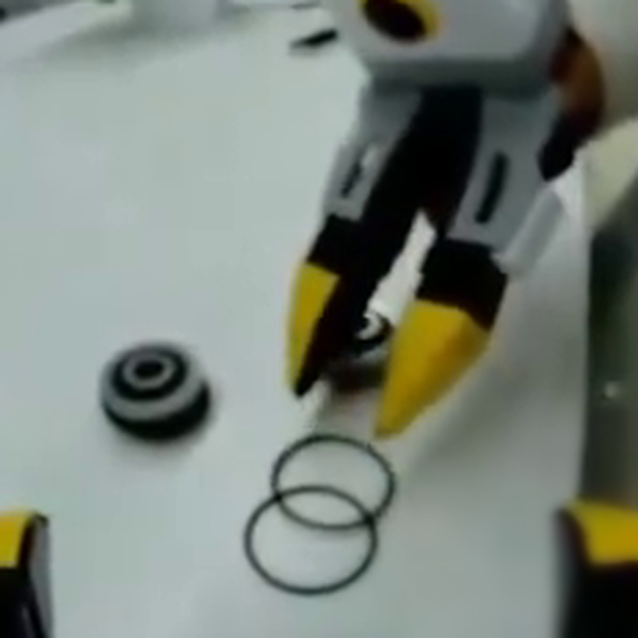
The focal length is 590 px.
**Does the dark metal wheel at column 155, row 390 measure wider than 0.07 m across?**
No

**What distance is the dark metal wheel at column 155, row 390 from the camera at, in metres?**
0.216 m

